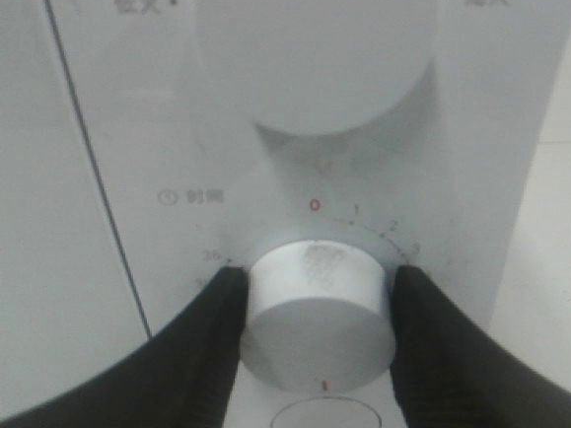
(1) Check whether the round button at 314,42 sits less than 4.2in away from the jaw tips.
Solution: yes
